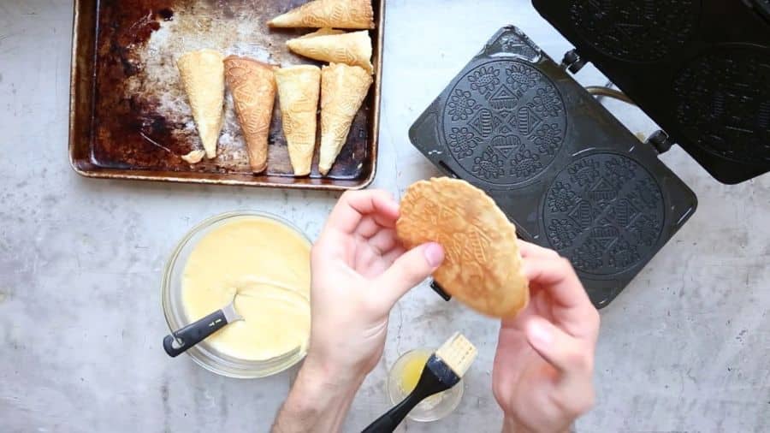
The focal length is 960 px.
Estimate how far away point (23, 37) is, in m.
0.945
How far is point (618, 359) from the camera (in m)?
0.924
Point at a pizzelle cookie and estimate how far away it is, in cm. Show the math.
Pixel: (466, 244)
Edge pixels: (417, 182), (519, 311)
Span in pixels = sqrt((519 - 417)**2 + (311 - 182)**2) = 164 px
Physical span ~ 12.4 cm
Distance = focal length * physical span / span in pixels = 960 * 12.4 / 164 = 72.6 cm
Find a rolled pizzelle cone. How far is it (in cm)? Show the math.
Pixel: (252, 103)
Edge pixels: (245, 57), (262, 171)
Span in pixels = sqrt((262 - 245)**2 + (171 - 57)**2) = 115 px
Physical span ~ 10.9 cm
Distance = focal length * physical span / span in pixels = 960 * 10.9 / 115 = 91.0 cm
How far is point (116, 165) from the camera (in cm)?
92.9
